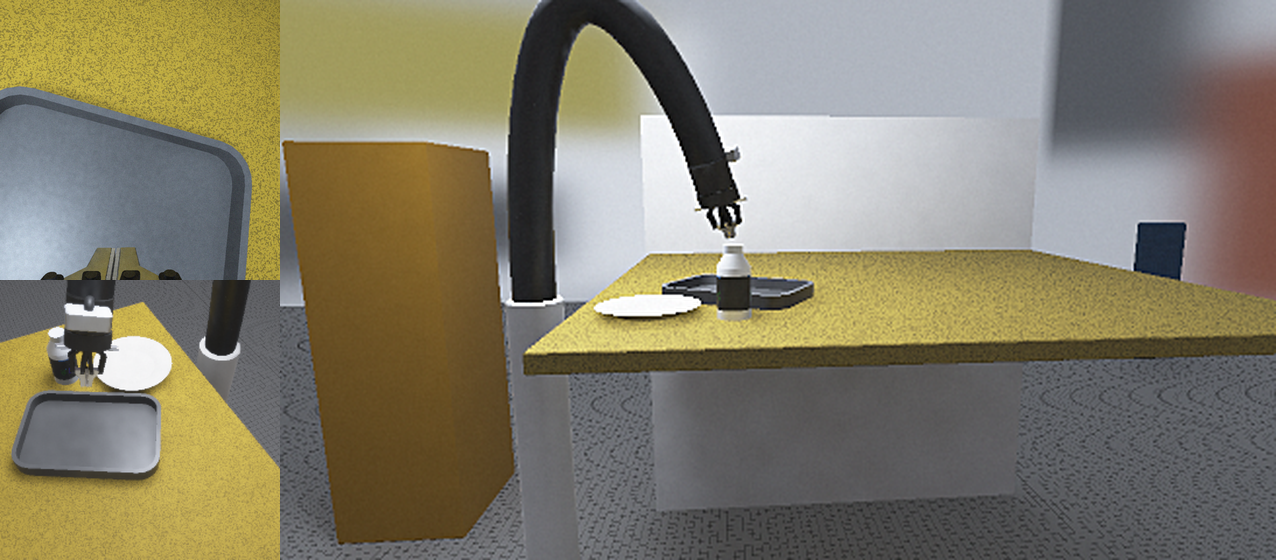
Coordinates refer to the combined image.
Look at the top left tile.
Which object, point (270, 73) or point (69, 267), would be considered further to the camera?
point (270, 73)

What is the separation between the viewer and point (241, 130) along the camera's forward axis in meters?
0.288

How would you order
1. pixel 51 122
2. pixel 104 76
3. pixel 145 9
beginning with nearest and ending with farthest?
1. pixel 51 122
2. pixel 104 76
3. pixel 145 9

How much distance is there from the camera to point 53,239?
21.5cm

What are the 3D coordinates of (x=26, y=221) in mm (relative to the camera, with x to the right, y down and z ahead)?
(-97, 69, 214)

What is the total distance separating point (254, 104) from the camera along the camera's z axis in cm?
30.1

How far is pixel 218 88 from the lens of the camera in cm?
29.6

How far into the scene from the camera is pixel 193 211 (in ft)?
0.814

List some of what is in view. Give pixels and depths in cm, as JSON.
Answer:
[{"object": "tray", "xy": [115, 191], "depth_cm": 23.7}]

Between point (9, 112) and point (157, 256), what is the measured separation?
0.623 feet

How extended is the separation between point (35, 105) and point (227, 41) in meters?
0.240

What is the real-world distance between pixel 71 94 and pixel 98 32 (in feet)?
0.264

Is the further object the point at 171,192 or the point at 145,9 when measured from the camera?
the point at 145,9

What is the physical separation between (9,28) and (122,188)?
199mm

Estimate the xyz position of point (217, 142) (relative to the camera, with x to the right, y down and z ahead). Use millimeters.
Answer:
(76, 3, 248)

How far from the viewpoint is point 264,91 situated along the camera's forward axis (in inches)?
12.17

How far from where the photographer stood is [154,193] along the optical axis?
0.244 metres

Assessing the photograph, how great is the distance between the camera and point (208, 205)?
25.3cm
